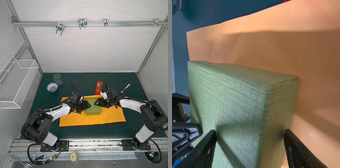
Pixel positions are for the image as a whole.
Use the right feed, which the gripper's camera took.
Determine the lateral and vertical displacement of the end effector required to align it with the box at <234, 102> in the tool frame.
[1] left 10 mm, up 39 mm [2] left 10 mm, down 39 mm
[1]

